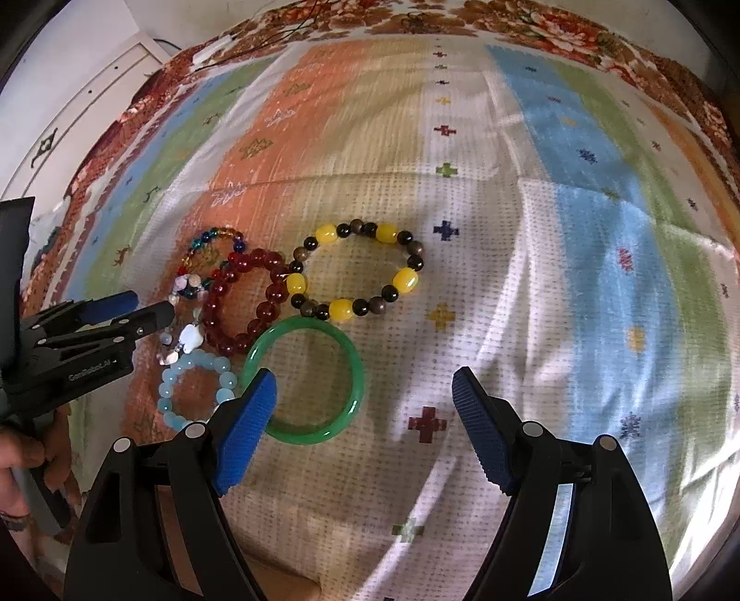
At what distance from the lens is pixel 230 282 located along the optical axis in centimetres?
18.7

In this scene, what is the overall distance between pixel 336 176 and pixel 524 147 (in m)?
0.165

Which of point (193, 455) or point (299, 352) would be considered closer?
point (193, 455)

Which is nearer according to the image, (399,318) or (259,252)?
(399,318)

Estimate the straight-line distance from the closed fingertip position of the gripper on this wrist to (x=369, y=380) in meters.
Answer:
0.018

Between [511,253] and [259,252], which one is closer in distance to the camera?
[511,253]

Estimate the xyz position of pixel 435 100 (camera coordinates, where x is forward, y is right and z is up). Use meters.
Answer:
(0.234, 0.069, 0.209)

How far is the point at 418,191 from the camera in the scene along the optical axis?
0.187 metres

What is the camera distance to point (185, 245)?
0.211 metres

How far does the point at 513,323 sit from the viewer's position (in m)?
0.144

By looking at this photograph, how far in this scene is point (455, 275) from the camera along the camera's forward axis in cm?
15.9

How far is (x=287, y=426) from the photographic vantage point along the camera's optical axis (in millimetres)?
144

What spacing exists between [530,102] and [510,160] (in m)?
0.134

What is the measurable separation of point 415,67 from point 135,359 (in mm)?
452

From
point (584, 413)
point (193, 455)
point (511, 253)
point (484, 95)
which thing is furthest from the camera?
point (484, 95)

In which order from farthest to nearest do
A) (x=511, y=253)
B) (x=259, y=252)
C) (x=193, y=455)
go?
(x=259, y=252), (x=511, y=253), (x=193, y=455)

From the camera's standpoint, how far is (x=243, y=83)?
13.66 inches

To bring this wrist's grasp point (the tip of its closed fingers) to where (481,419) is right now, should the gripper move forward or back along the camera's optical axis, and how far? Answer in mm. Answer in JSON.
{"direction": "back", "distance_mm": 46}

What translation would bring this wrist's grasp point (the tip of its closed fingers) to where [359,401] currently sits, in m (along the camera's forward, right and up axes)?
(0.013, -0.006, -0.015)

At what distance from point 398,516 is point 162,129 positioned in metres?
0.649

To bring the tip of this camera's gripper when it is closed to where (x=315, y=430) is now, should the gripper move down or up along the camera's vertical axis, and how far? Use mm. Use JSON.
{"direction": "down", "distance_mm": 32}

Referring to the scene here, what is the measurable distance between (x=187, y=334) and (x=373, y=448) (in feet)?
0.466

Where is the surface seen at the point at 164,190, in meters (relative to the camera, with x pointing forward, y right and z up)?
(0.254, -0.243, 0.134)

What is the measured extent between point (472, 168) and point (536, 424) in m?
0.184

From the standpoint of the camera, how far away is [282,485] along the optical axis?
5.05 inches

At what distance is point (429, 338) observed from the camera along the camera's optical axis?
0.489 ft

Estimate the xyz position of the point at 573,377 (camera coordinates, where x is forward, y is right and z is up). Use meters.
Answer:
(0.127, 0.116, -0.043)
